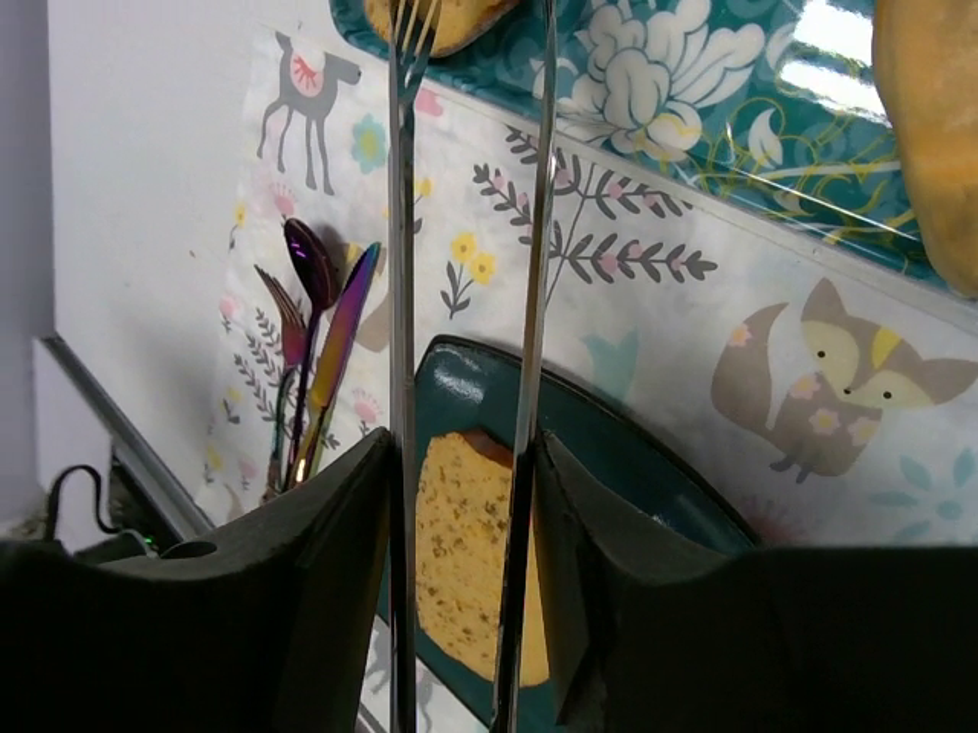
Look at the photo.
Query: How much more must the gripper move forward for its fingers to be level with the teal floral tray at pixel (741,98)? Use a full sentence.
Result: The approach depth from the fingertips to the teal floral tray at pixel (741,98) is about 4.1 inches.
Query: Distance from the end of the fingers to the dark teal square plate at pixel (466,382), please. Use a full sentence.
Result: Measured at the fingertips, my distance to the dark teal square plate at pixel (466,382) is 4.2 inches.
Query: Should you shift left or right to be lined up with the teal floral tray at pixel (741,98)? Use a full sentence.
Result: Relative to the gripper, the teal floral tray at pixel (741,98) is on the right.
